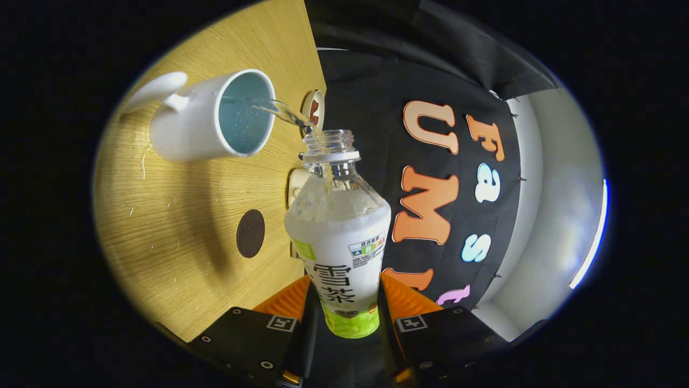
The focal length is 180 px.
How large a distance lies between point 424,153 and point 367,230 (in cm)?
76.1

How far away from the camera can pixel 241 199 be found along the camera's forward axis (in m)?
0.282

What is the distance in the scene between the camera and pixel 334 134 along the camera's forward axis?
3.25 inches

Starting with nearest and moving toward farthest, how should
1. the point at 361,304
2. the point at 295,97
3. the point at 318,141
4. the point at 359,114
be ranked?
the point at 318,141 → the point at 361,304 → the point at 295,97 → the point at 359,114

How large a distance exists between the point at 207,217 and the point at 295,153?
1.314ft

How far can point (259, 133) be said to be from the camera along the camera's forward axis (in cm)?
14.7

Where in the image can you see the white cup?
(207, 118)

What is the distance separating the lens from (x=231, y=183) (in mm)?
247

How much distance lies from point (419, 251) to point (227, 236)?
29.14 inches

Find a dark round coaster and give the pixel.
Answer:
(251, 233)

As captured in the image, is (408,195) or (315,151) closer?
(315,151)

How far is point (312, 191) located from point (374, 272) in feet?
0.221

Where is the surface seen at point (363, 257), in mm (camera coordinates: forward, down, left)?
(87, 33, -7)

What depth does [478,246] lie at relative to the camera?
76.1 cm

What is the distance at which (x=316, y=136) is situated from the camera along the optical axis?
84 millimetres

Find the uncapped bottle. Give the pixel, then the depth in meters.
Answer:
(339, 226), 0.078 meters

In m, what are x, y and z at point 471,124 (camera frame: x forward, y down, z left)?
(0.731, -0.500, -0.694)

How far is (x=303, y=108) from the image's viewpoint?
1.622 feet

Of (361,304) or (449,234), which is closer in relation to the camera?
(361,304)

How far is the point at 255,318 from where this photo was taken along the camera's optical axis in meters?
0.063

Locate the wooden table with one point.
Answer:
(177,215)
